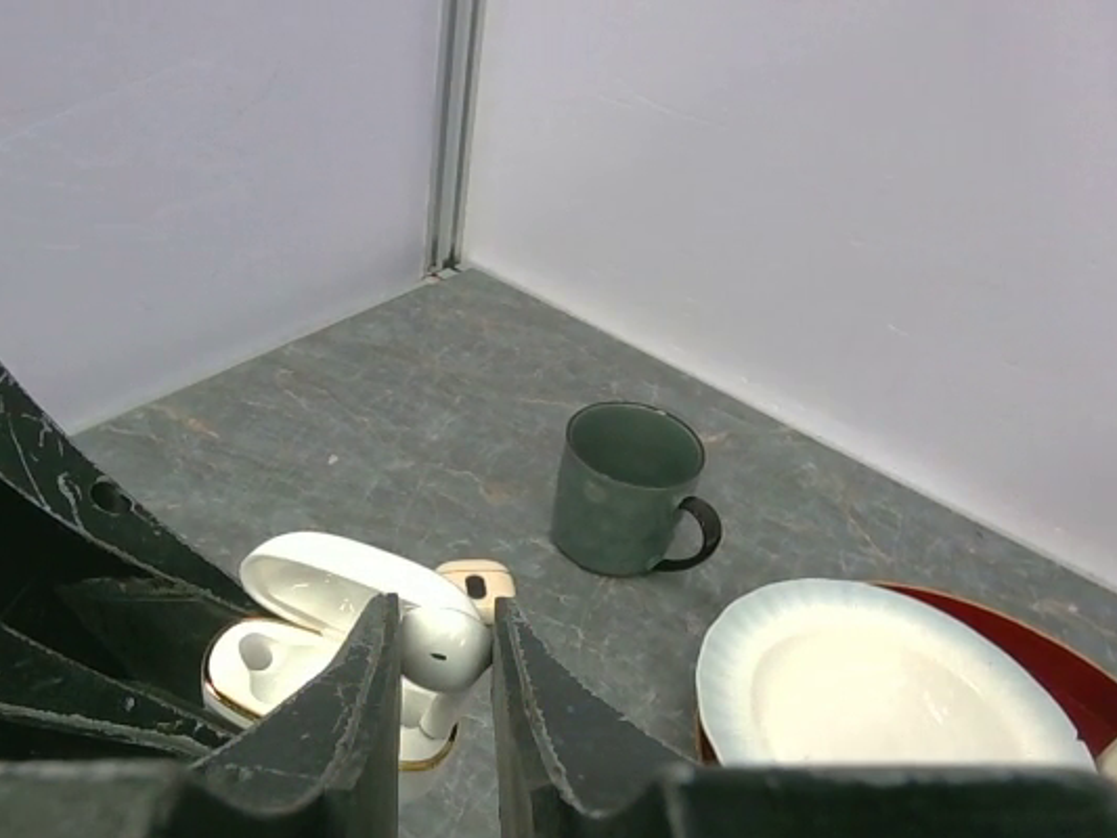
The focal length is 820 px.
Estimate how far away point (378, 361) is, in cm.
73.1
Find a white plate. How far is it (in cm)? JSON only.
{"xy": [822, 671], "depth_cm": 48.1}
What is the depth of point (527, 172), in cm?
82.1
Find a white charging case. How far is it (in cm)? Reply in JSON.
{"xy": [313, 577], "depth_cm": 16.7}
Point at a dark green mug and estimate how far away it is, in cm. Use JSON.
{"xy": [640, 503], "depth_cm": 50.5}
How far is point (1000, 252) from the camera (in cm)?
57.7
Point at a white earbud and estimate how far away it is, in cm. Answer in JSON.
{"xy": [449, 644], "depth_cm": 14.5}
